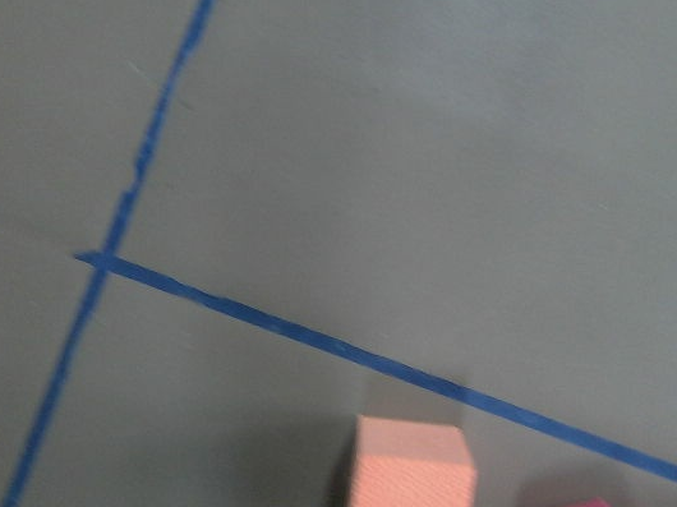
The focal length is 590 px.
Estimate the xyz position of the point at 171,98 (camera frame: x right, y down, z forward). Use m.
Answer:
(-0.100, -0.093, 0.356)

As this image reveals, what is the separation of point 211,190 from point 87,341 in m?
0.12

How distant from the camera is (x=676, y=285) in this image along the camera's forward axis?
1.150ft

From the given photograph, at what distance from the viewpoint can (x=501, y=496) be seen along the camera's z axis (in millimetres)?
362

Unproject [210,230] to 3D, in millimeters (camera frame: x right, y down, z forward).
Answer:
(-78, -14, 360)

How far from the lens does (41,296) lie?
14.41 inches

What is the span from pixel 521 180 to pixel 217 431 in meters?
0.24

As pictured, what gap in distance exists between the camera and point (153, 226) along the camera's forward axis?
0.36m

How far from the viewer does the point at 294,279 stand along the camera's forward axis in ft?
1.18

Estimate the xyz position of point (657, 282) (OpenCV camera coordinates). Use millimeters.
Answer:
(192, 18, 351)

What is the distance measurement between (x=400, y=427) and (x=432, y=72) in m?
0.21

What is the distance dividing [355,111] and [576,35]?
0.14 meters

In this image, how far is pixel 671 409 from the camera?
0.36 meters

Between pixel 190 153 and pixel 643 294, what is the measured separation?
285mm

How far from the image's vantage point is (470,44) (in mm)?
347

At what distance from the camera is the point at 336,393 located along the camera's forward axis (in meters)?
0.36

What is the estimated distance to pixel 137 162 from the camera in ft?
1.18

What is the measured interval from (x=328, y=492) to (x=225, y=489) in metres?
0.06
